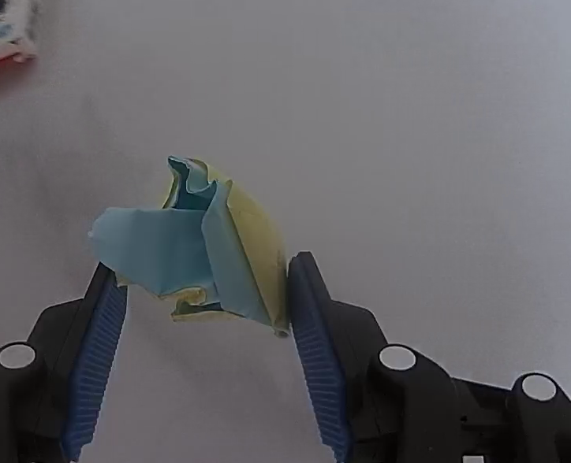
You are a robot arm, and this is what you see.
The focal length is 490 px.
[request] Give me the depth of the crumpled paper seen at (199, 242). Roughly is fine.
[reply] The range from the camera to the crumpled paper seen at (199, 242) is 11 centimetres.
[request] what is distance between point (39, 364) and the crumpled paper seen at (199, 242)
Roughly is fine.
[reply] Taking depth into account, point (39, 364) and the crumpled paper seen at (199, 242) are 5 centimetres apart.
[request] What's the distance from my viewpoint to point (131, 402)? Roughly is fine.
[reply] Looking through the camera, point (131, 402) is about 19 centimetres away.
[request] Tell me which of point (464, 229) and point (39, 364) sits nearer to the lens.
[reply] Weighing point (464, 229) against point (39, 364) for camera distance, the nearer is point (39, 364).
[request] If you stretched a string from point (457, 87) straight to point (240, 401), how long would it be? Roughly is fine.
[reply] distance from point (457, 87) to point (240, 401) is roughly 17 centimetres
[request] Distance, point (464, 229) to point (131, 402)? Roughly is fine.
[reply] From point (464, 229) to point (131, 402) it is 15 centimetres.
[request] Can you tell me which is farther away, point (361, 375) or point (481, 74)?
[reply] Comparing point (481, 74) and point (361, 375), the more distant object is point (481, 74).
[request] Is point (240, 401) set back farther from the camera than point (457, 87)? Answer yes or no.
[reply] No.
